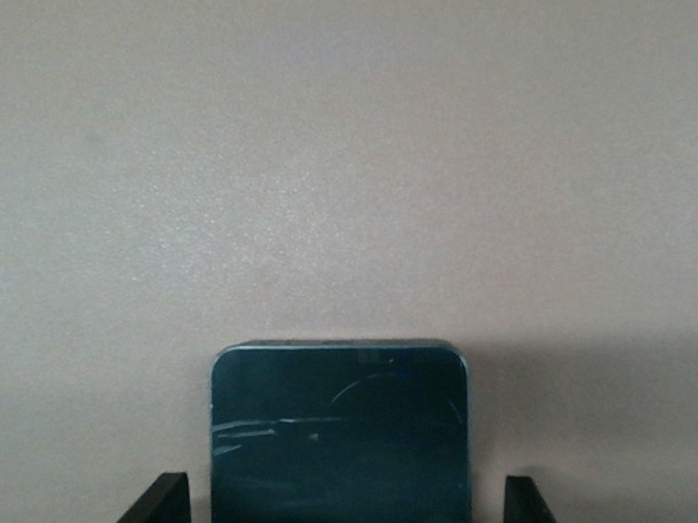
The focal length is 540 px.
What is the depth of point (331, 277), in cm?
16.4
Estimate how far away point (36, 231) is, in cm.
16.8
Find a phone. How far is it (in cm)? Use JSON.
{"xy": [342, 451], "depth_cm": 14.7}
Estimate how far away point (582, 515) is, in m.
0.16
